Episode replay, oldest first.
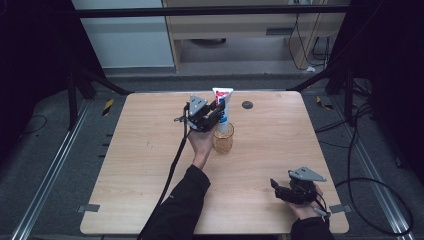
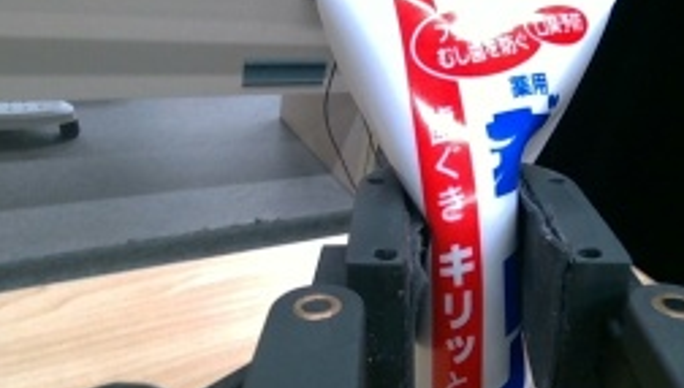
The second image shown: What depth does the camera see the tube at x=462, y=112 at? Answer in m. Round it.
0.09 m
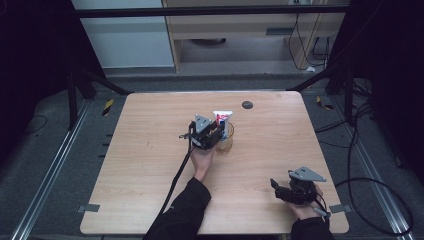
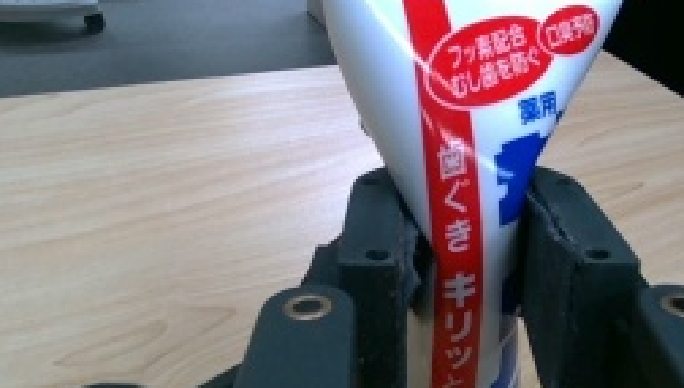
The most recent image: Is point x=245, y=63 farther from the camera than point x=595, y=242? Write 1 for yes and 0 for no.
1
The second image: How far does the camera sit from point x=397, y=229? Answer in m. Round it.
0.09 m
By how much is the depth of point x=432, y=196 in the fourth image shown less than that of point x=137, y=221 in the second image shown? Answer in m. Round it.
1.39 m
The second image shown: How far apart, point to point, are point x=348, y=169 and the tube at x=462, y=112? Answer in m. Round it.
1.64 m
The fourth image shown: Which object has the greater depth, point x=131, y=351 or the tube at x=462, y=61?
point x=131, y=351
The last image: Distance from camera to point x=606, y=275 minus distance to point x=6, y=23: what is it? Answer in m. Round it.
-1.66 m
